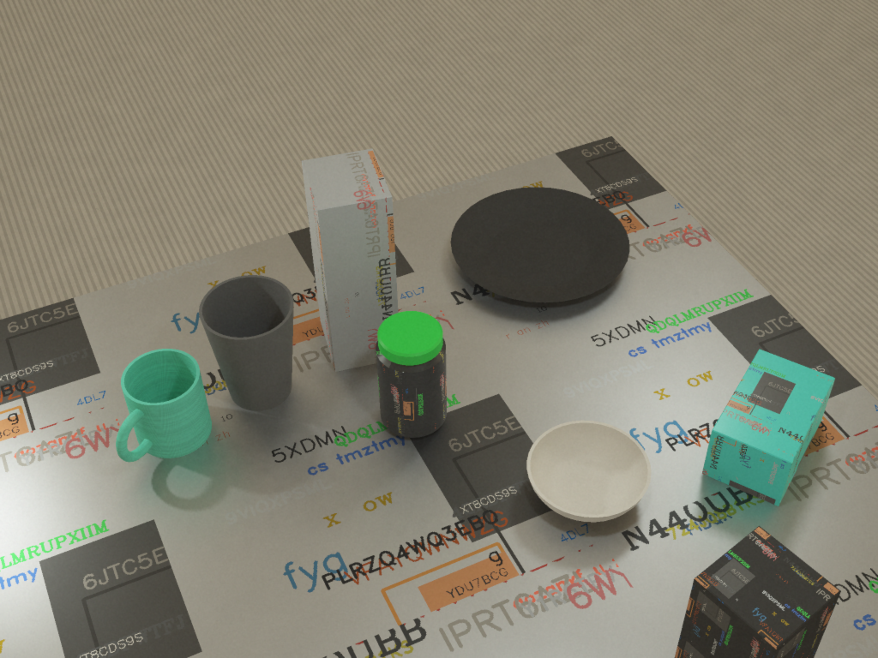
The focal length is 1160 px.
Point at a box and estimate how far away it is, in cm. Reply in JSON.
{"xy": [351, 252], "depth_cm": 108.3}
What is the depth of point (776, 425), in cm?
104.5
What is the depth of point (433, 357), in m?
1.054
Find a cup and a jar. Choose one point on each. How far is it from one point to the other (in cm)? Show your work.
Cup: at (255, 357), depth ≈ 108.4 cm
Jar: at (411, 373), depth ≈ 105.2 cm
Difference across the image ≈ 14.7 cm
Depth difference = 108.4 - 105.2 = 3.2 cm
Straight-line distance = √(difference across the image² + depth difference²) = √(14.7² + 3.2²) = 15.0 cm
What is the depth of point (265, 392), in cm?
112.9
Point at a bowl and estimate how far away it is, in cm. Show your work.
Position in the image: (588, 470)
Opposite edges: (527, 471), (650, 471)
Size in pixels = 650 - 527 = 123 px
Real size ≈ 11.1 cm
Depth = focal length × real size / size in pixels = 1160 × 11.1 / 123 = 104.7 cm
